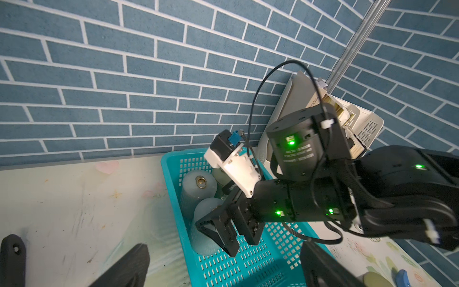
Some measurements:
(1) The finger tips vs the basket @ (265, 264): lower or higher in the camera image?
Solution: The finger tips are higher in the camera image.
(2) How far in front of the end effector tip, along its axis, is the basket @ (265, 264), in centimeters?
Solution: 15.4 cm.
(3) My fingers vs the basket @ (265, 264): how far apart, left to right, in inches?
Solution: About 3.6 in right, I think.
